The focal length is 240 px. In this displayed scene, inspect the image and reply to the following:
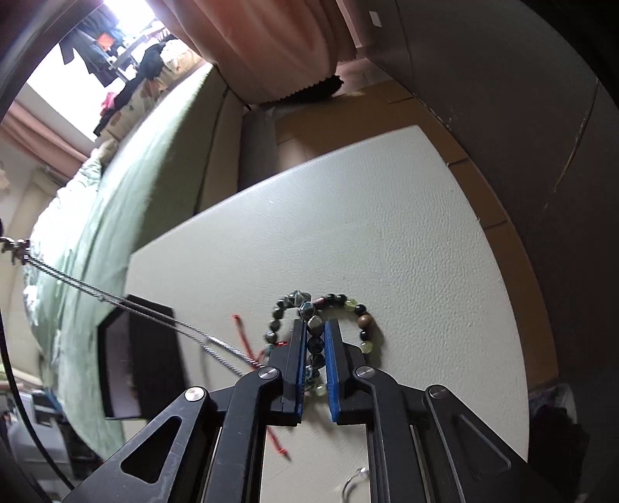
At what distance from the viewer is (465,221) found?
142 mm

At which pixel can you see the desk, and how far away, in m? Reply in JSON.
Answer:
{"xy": [348, 217], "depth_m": 0.183}

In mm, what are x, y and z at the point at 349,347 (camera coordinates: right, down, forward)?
(15, 34, 96)

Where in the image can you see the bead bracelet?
(321,329)

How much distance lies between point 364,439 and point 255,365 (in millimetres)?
98

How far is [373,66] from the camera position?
101.6 cm

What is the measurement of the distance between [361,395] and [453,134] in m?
0.914

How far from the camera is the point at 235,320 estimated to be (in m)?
0.193

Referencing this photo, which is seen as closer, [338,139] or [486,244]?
[486,244]

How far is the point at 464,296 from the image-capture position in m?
0.128

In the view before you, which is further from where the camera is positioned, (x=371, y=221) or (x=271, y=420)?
(x=371, y=221)

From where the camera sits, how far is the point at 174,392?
169mm

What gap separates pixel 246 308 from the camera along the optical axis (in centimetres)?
19.3

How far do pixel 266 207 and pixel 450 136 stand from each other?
2.652 ft

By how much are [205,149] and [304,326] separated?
773 mm

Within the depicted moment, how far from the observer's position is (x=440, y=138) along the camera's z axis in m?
0.677

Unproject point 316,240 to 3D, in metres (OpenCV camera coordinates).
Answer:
(0.003, -0.021, 0.188)

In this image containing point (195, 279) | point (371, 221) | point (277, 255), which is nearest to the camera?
point (371, 221)

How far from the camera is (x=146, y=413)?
130 mm

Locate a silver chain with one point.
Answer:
(116, 302)
